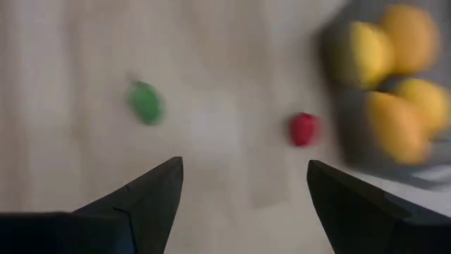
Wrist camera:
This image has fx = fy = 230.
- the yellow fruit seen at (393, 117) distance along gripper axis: 111 millimetres
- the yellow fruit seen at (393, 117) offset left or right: 148 millimetres right
